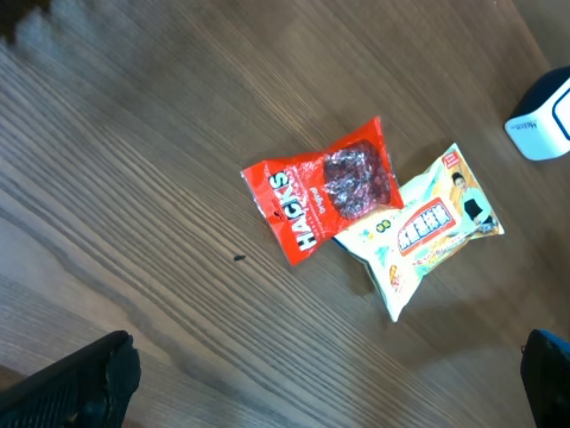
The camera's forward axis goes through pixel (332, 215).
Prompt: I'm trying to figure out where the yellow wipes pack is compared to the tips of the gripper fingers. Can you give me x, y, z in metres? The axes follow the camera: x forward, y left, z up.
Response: (0.374, -0.088, 0.004)

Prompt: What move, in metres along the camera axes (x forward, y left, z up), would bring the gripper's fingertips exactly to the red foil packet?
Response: (0.314, 0.012, 0.060)

